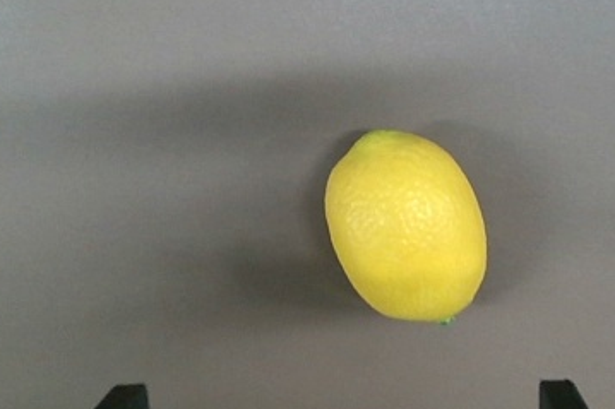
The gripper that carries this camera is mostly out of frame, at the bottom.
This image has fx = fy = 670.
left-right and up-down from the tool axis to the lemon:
0.7 inches right, 0.9 inches up
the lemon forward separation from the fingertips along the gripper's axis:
4.1 inches
